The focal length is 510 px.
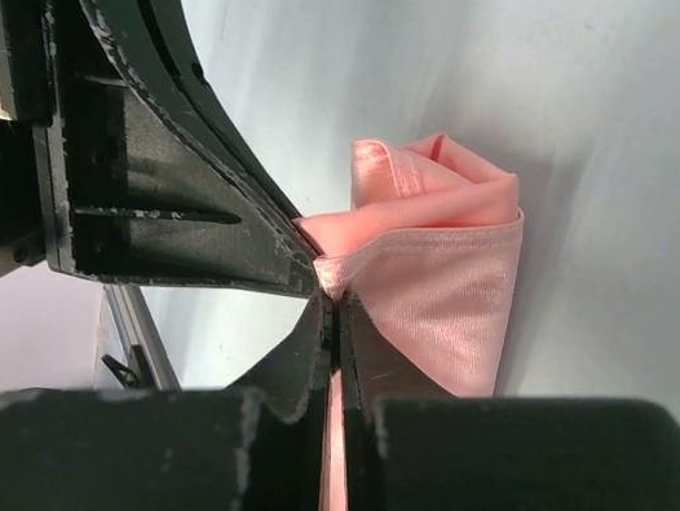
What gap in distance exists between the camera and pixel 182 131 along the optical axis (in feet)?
0.469

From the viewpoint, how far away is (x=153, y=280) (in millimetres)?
162

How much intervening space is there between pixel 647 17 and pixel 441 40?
0.264 feet

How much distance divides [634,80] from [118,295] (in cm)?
65.6

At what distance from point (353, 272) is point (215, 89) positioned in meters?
0.312

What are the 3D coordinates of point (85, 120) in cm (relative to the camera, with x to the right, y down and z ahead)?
(-7.6, -4.0, 14.9)

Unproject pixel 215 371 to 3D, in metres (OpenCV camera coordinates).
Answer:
(-0.098, 0.091, 0.399)

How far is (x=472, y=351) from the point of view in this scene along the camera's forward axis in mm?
162

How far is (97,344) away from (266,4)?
656 millimetres

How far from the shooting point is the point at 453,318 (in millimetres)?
157

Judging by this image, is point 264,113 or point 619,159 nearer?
point 619,159

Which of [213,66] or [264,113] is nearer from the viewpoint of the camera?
[264,113]

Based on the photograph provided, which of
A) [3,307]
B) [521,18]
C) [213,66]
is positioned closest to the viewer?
[521,18]

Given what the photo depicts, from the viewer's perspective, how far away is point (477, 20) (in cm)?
18.5

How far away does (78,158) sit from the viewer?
14.9 centimetres

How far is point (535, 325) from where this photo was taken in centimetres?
16.7

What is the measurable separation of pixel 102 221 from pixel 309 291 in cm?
7.2

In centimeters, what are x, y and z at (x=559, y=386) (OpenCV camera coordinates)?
(6.9, 4.1, 16.0)

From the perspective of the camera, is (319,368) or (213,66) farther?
(213,66)

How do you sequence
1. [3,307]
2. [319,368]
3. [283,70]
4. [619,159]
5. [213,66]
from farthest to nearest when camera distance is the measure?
1. [3,307]
2. [213,66]
3. [283,70]
4. [619,159]
5. [319,368]

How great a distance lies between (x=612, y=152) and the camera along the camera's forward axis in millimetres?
145

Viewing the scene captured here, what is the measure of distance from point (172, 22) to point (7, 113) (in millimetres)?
58

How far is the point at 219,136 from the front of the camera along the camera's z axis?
0.517ft
